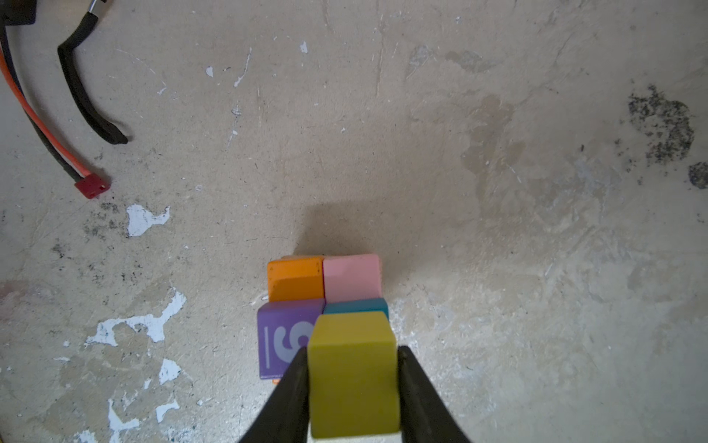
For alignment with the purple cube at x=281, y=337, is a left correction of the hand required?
yes
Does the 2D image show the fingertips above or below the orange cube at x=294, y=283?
below
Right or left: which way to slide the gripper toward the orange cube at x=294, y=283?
left
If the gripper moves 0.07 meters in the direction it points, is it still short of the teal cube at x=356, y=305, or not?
no
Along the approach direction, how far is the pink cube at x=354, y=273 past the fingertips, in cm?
4
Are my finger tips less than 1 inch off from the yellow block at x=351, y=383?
yes
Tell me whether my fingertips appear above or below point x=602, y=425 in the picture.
above
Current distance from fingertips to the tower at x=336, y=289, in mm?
38
